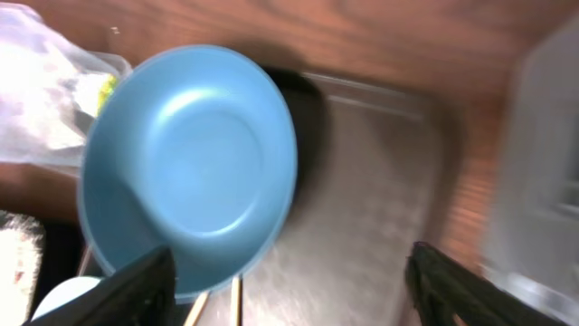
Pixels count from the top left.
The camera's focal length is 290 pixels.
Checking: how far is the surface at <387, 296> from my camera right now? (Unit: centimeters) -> 21.9 centimeters.
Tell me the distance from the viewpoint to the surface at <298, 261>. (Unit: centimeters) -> 24.2 centimeters.
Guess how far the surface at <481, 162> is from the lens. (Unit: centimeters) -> 21.1 centimeters.
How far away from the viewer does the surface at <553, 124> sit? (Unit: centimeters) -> 20.0 centimeters.
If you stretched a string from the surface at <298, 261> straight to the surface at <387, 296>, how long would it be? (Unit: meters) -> 0.072 meters.
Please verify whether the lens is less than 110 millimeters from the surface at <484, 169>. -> No.
